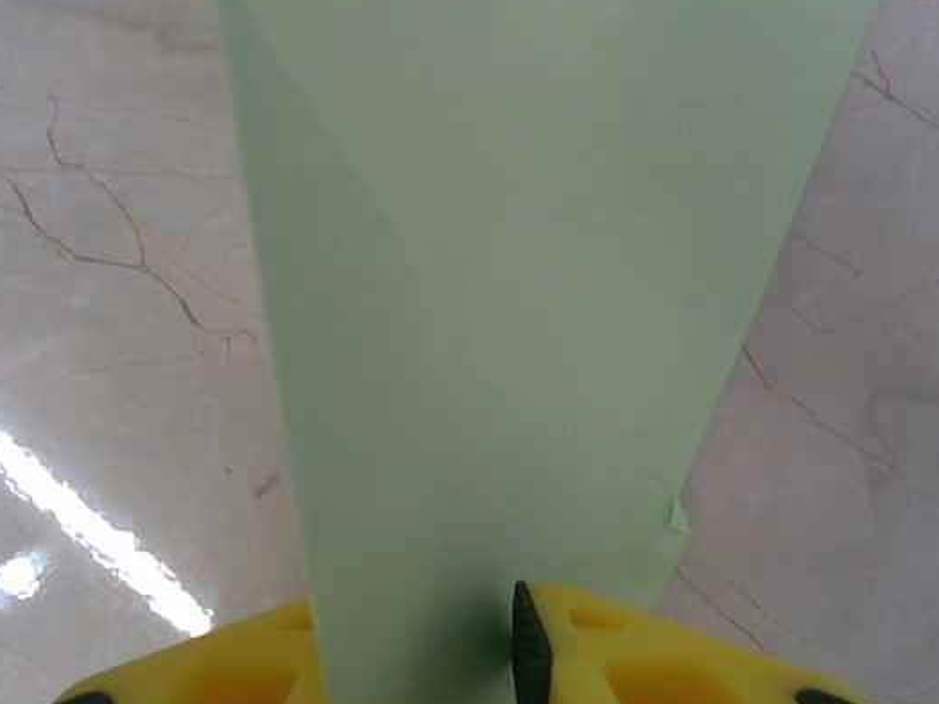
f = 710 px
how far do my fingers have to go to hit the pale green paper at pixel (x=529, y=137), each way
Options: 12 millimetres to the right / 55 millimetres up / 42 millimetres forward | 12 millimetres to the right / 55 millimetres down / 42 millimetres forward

12 millimetres to the right / 55 millimetres up / 42 millimetres forward

